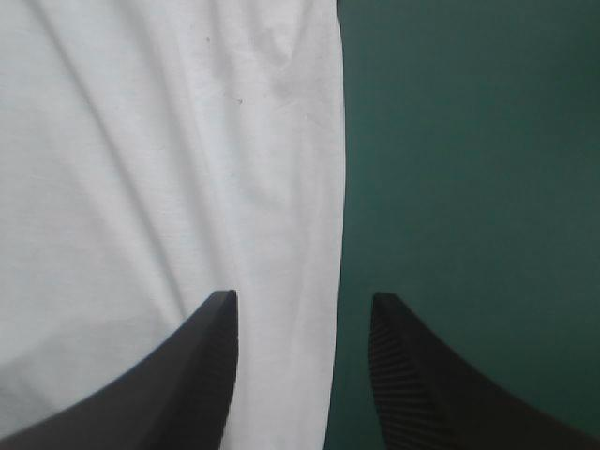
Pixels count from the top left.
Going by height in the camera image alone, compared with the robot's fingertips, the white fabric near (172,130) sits higher.
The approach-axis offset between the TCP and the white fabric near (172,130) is 8.0 in.
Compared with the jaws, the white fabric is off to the left.
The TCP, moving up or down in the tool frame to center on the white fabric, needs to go 0.4 in up.
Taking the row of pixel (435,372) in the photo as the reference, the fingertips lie above it.
